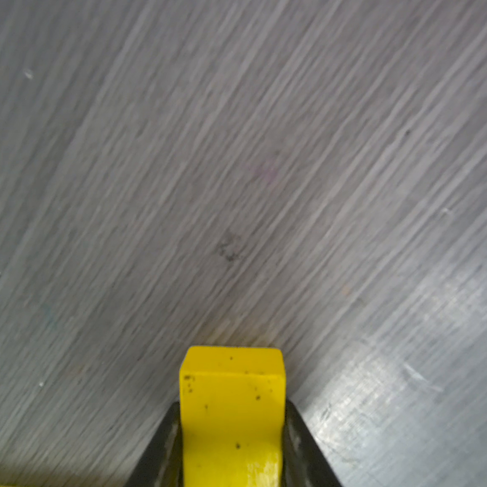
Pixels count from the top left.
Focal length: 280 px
| the small yellow block at column 230, row 380 from fingertips, gripper axes | 3 mm left / 23 mm up / 7 mm back. |
